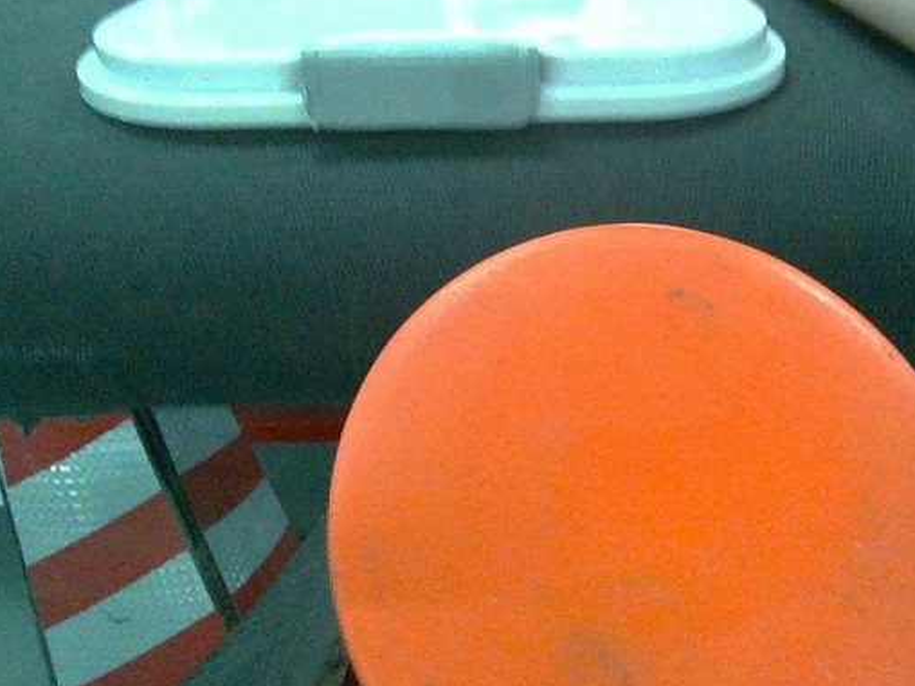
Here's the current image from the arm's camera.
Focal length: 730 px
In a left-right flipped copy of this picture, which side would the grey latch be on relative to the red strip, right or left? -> left
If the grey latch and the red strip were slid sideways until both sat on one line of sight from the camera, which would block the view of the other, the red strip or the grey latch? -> the grey latch
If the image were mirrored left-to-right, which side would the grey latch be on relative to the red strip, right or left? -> left
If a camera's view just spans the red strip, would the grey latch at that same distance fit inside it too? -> yes
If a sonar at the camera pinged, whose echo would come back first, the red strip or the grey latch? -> the grey latch
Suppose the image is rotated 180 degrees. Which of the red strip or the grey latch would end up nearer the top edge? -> the red strip
